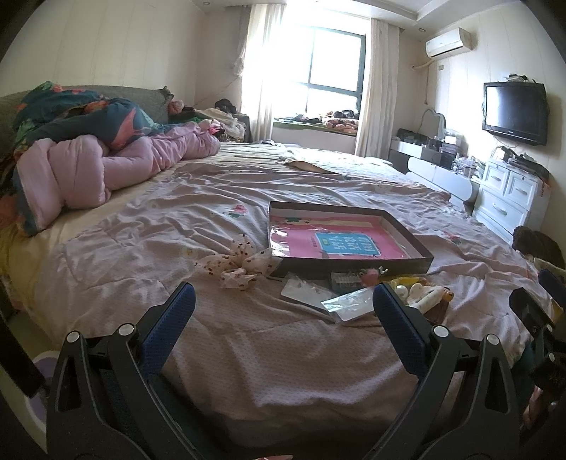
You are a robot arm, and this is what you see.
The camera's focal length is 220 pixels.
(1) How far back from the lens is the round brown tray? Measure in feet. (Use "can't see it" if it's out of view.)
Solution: can't see it
